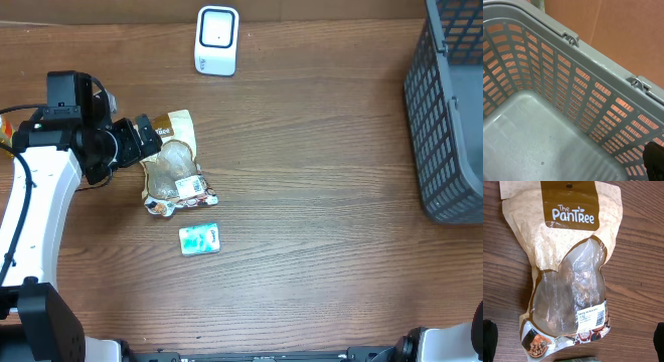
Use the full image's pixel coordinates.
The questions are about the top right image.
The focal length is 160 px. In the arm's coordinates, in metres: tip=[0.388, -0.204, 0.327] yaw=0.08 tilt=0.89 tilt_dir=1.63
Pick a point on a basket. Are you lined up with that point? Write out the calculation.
Basket: pixel (557, 65)
Going straight down, the gripper lands at: (562, 166)
Offset right in the image ≈ -0.013 m
Offset up in the image ≈ 0.158 m
Image right, in the arm's axes = (cos(yaw), sin(yaw)) = (cos(0.08), sin(0.08)) = (0.997, 0.080)
Image up, in the arm's axes = (-sin(yaw), cos(yaw)) = (-0.080, 0.997)
Move = offset right × image right + offset up × image up = -0.013 × (0.997, 0.080) + 0.158 × (-0.080, 0.997) = (-0.026, 0.156) m
New position = tip + move = (0.388, -0.204) + (-0.026, 0.156) = (0.362, -0.048) m
Distance to move = √((-0.026)² + 0.156²) = 0.158 m
Lined up (within 0.02 m)? 0.158 ≥ 0.02, so no
